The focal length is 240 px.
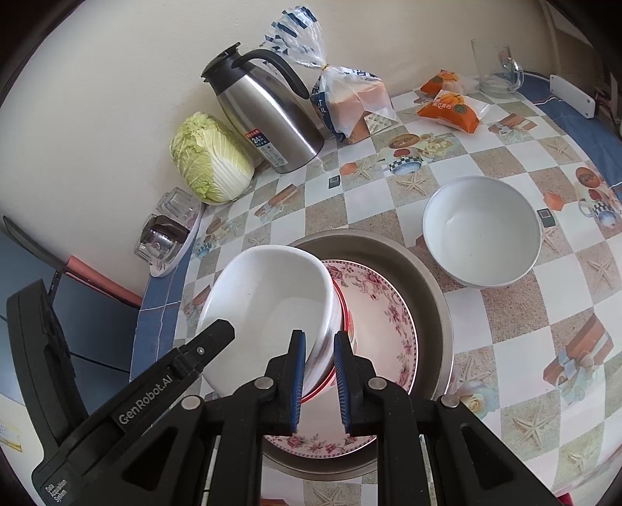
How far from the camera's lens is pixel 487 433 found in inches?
1.76

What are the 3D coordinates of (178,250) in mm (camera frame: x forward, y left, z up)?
(554, 360, 62)

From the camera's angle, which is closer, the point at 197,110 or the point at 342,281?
the point at 342,281

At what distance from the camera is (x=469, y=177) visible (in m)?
0.186

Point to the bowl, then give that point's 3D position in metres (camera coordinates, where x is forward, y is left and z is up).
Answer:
[268,304], at (0.191, 0.038, -0.024)

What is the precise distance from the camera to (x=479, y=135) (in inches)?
10.00

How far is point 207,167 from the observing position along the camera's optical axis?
1.314 ft

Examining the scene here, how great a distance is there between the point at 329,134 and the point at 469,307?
16.83 inches

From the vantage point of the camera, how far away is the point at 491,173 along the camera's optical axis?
22.7 centimetres

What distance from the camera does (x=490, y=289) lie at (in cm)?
18.7

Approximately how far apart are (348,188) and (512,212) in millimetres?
234

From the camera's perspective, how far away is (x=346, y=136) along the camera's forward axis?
0.369 metres

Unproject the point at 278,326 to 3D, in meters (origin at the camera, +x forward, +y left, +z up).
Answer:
(0.184, 0.029, -0.041)

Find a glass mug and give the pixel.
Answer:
[494, 66]

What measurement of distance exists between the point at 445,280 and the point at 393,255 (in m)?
0.071

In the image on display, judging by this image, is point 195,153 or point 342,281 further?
point 195,153

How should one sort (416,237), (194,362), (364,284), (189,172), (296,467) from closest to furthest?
(194,362)
(296,467)
(364,284)
(416,237)
(189,172)

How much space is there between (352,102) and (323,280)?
0.324m

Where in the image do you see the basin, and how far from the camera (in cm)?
[432, 288], 16.6 cm

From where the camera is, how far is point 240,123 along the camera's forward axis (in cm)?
35.8
